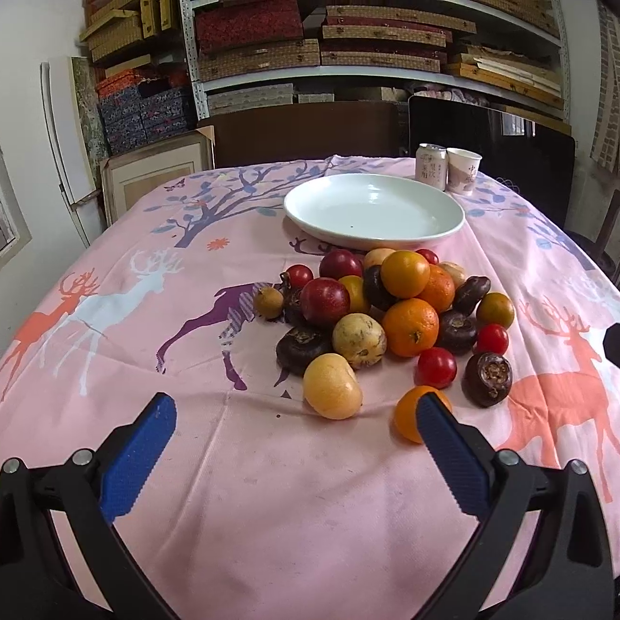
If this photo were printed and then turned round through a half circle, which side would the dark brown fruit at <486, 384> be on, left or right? left
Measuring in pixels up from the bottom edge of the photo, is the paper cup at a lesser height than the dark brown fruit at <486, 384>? no
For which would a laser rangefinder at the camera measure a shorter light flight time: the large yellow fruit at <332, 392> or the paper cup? the large yellow fruit
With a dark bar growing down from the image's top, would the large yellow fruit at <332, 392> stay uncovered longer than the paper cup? yes
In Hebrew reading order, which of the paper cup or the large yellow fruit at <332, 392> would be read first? the paper cup
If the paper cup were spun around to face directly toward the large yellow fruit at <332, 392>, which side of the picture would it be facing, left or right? left
